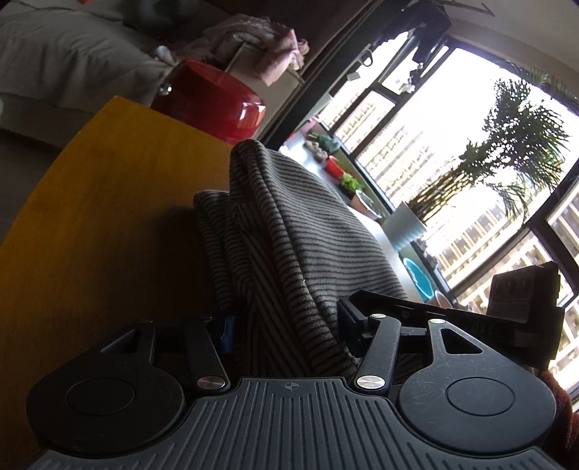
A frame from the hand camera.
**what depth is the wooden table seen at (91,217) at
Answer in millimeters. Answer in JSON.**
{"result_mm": 143}

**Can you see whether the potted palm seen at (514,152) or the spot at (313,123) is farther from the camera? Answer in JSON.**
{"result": "spot at (313,123)"}

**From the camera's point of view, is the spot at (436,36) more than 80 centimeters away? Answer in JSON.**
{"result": true}

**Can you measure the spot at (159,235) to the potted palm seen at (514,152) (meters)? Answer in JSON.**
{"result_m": 2.246}

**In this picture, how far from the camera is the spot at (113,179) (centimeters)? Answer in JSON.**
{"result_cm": 17.7}

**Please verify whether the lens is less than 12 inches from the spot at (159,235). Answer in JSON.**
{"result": true}

